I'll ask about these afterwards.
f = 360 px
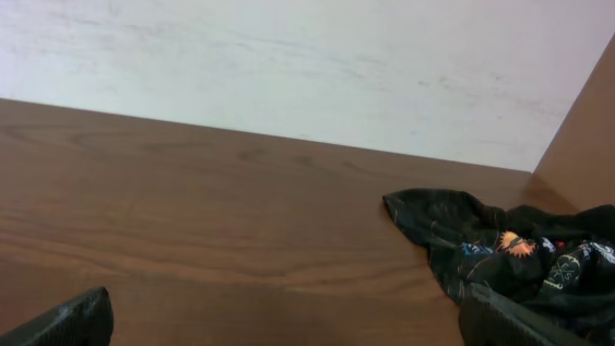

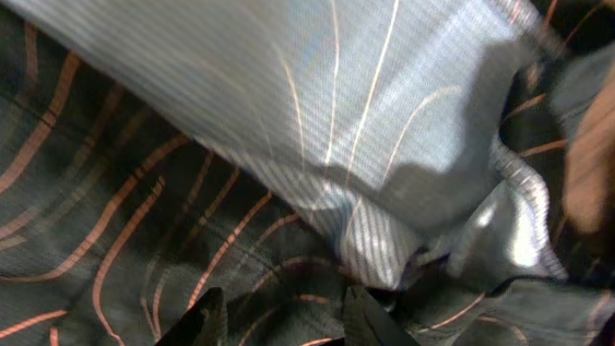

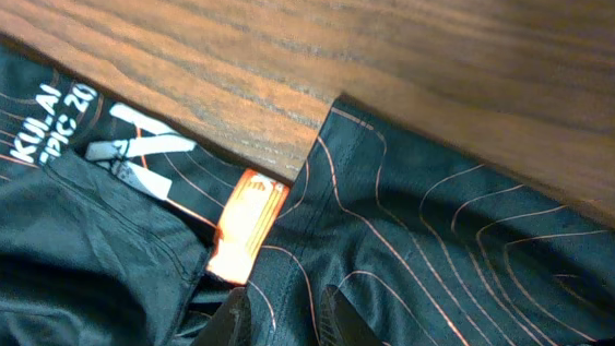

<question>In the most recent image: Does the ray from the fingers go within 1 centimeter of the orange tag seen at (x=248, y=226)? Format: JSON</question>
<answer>{"answer": false}</answer>
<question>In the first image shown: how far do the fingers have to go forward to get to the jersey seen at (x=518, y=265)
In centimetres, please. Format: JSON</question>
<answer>{"answer_cm": 23.2}</answer>
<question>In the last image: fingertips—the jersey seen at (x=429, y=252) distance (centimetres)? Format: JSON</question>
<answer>{"answer_cm": 8.9}</answer>
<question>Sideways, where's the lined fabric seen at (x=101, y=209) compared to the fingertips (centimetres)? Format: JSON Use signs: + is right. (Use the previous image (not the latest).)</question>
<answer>{"right_cm": -5.5}</answer>
